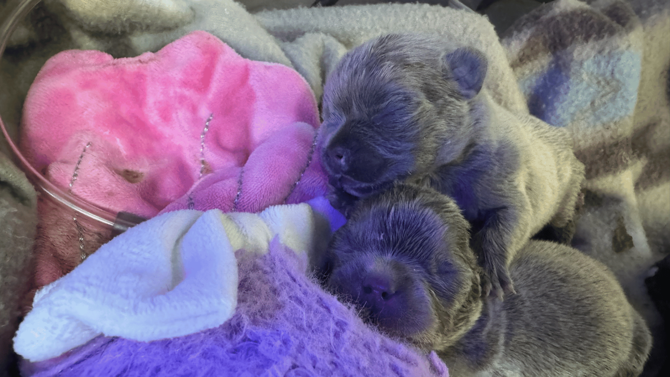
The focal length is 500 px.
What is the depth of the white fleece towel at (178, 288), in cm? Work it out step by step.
Edge pixels: (34, 300), (328, 241)
Real size ≈ 6.9 cm
Apparent size = √((328 − 34)² + (300 − 241)²) = 300 px
Depth = focal length × real size ÷ apparent size = 500 × 6.9 ÷ 300 = 11.5 cm
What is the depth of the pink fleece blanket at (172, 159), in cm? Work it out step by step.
Edge pixels: (24, 155), (316, 155)
Real size ≈ 12.1 cm
Apparent size = 316 − 24 = 292 px
Depth = focal length × real size ÷ apparent size = 500 × 12.1 ÷ 292 = 20.7 cm
